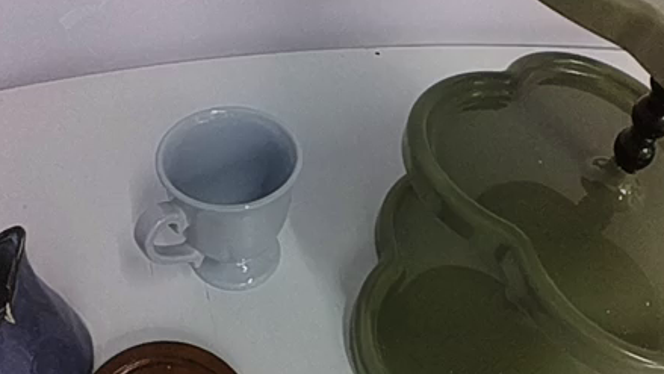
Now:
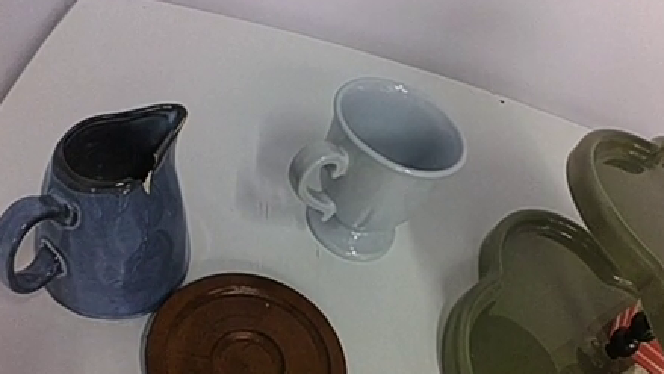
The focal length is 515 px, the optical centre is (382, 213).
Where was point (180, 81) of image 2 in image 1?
[47, 165]
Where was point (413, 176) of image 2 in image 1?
[252, 209]
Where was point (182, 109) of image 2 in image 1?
[20, 229]
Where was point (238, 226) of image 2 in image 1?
[129, 295]
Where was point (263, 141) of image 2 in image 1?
[135, 197]
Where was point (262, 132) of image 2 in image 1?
[132, 188]
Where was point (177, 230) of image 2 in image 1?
[65, 332]
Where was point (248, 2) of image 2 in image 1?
[95, 53]
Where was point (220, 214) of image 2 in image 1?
[110, 289]
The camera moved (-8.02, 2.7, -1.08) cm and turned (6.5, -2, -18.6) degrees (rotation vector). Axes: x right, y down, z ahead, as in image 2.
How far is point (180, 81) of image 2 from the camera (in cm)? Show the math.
Match in image 1: (47, 165)
Lens distortion: too large to triangulate
Depth ≈ 40.0 cm
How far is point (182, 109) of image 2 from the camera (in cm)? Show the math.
Match in image 1: (20, 229)
Lens distortion: too large to triangulate
Depth ≈ 24.7 cm
